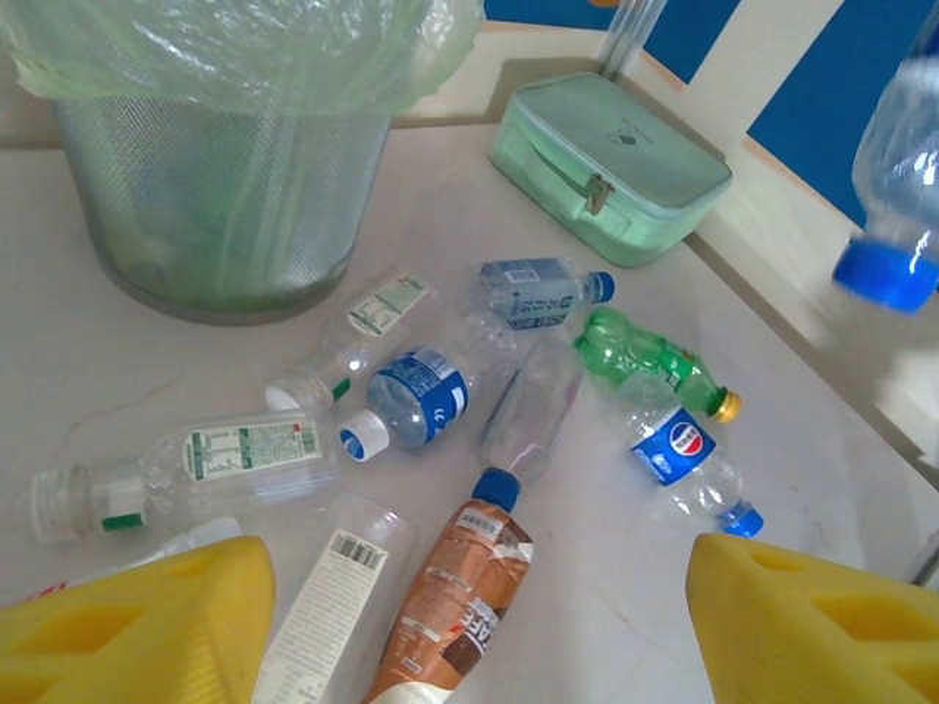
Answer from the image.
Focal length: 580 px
Question: If this image were projected onto a thin screen and watched from in front of the screen, would the white label @ 330,602 appear to the left or right of the Pepsi-labelled bottle @ 684,455?
Answer: left

Question: Would pulling the white label @ 330,602 toward the Pepsi-labelled bottle @ 684,455 mean dragging it to the right in the image?
Answer: yes

